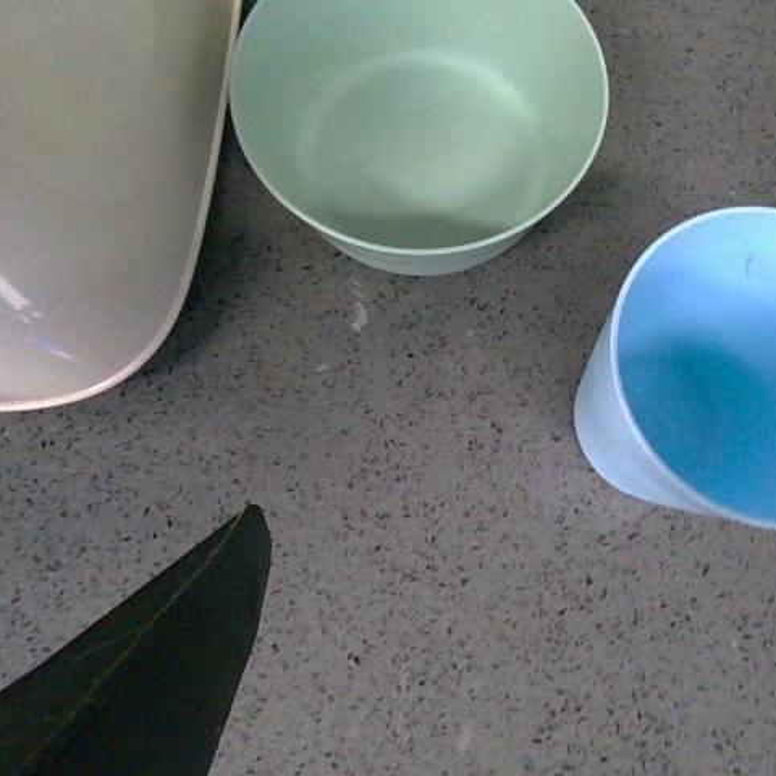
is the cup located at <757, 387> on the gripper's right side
Yes
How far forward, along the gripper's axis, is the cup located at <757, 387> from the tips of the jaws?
Roughly 10.3 centimetres ahead of the tips.
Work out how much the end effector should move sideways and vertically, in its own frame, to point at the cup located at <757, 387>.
It's 8.6 centimetres right and 3.1 centimetres down.
